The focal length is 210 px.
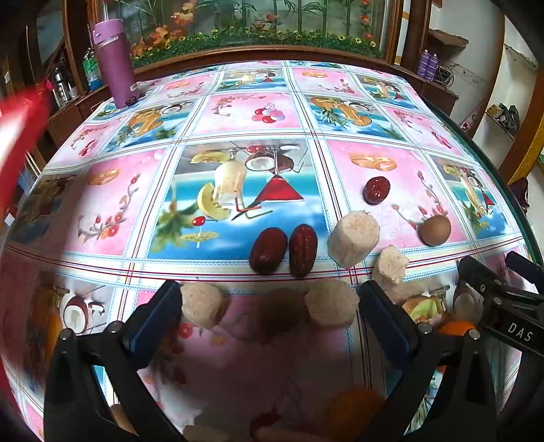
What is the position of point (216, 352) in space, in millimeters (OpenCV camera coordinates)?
(-27, 64, 88)

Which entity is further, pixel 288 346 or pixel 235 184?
pixel 235 184

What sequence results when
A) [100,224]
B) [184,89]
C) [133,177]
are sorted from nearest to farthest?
[100,224] < [133,177] < [184,89]

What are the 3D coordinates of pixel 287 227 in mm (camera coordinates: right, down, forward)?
(11, 2, 132)

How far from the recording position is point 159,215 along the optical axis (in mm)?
138

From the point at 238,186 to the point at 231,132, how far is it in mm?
83

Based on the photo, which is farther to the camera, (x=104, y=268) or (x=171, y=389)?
(x=104, y=268)

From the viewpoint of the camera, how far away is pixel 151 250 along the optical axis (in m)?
0.12

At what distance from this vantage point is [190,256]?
12.0 centimetres

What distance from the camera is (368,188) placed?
0.14 metres

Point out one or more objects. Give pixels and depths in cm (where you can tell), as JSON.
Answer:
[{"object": "counter", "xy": [102, 210], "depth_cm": 14.2}, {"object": "purple bottle", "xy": [114, 64]}, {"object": "round brown fruit", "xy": [435, 229], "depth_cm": 11.6}, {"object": "larger beige cylinder", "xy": [353, 238], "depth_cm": 10.0}, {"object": "lone date", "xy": [377, 190], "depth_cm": 13.8}, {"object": "smaller beige chunk", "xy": [390, 265], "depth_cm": 10.2}]

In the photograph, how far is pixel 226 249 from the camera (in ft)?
0.40

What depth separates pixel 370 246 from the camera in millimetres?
98

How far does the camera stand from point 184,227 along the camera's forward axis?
132 mm

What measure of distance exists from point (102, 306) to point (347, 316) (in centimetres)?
14.5

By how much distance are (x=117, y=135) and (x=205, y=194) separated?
0.22 m

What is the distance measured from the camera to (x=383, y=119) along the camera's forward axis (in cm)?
24.0

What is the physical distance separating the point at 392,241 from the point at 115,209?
0.22 m
